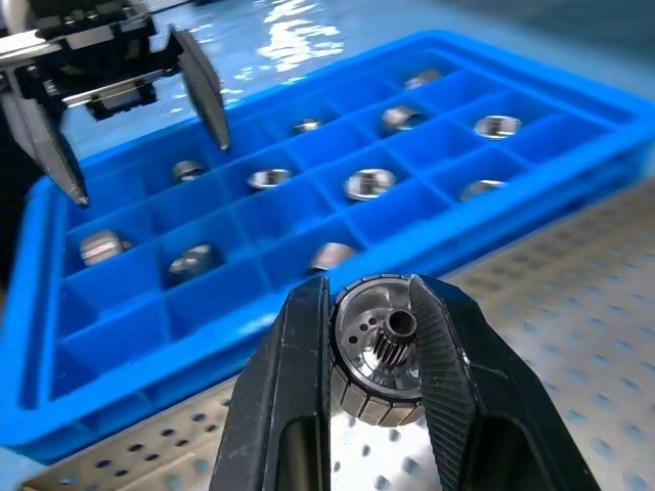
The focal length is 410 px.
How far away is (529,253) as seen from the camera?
21.4cm

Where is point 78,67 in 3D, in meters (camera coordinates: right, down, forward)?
(-0.117, -0.086, 0.193)

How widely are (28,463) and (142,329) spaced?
7.8 centimetres

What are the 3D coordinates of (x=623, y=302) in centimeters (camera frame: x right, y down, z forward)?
(15.5, 2.9, 20.4)

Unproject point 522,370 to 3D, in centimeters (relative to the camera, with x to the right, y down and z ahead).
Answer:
(3.4, 2.1, 6.7)

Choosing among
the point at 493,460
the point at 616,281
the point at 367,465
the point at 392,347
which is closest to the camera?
the point at 493,460

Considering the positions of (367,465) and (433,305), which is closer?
(433,305)

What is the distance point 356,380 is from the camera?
3.62 inches

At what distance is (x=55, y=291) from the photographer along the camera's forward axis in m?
0.223

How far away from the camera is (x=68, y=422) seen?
157mm

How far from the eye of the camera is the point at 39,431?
0.516 feet

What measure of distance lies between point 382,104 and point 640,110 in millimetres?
164

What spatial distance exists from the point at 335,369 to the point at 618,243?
8.33 inches

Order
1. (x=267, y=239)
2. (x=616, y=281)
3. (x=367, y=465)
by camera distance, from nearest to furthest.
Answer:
1. (x=367, y=465)
2. (x=616, y=281)
3. (x=267, y=239)

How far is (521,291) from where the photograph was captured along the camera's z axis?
217 mm

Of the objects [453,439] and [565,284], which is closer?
[453,439]

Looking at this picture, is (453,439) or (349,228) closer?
(453,439)

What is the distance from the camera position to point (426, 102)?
0.313 meters

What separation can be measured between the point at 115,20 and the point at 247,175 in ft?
0.435

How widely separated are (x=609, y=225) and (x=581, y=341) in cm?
7.5

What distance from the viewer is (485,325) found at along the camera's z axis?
75mm

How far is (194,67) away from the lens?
0.656 ft

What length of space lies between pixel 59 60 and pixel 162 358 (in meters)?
0.145
